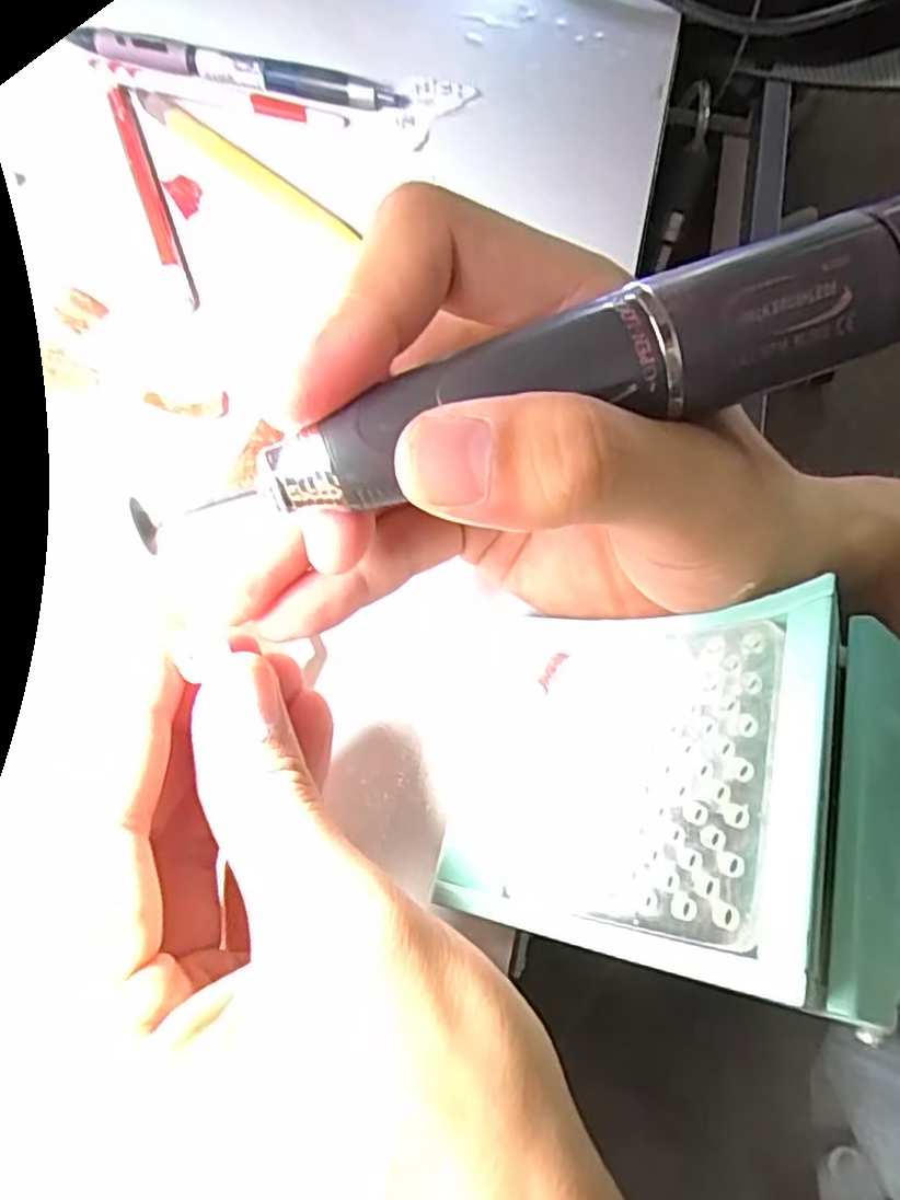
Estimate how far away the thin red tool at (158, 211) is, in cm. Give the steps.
Opposite edges: (117, 84), (191, 307)
True size across the view ≈ 8.8 cm
Size in the image = √((191 − 117)² + (307 − 84)²) = 235 px
Focal length ≈ 740 px
Distance from the camera = focal length × true size ÷ size in the image = 740 × 8.8 ÷ 235 = 27.7 cm
